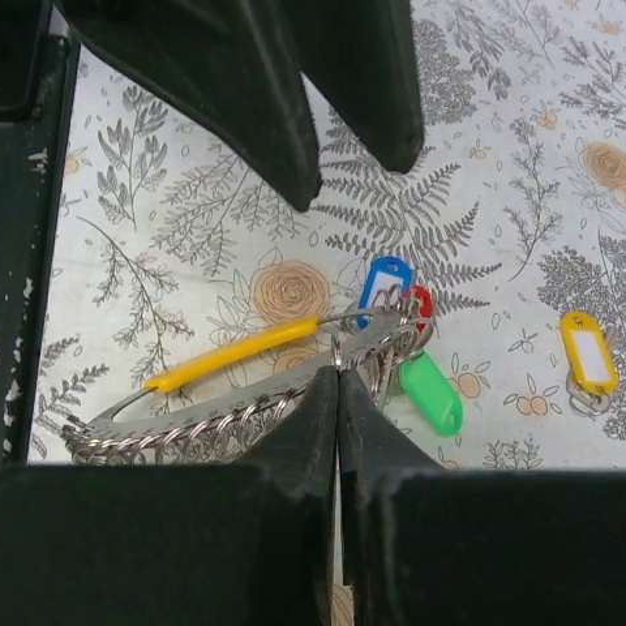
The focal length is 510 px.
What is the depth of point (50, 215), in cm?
25.2
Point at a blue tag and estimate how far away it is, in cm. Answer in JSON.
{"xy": [390, 270], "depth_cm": 25.8}
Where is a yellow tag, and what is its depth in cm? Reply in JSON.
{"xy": [590, 359], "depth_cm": 26.2}
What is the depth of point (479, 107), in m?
0.34
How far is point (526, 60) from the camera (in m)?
0.37
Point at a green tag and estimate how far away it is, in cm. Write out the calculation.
Location: (424, 381)
Edges: (407, 360), (460, 429)
Size in pixels = sqrt((460 - 407)^2 + (429 - 360)^2) = 87 px
True size: about 4.0 cm
Distance from the camera = focal length * true size / size in pixels = 510 * 4.0 / 87 = 23.4 cm
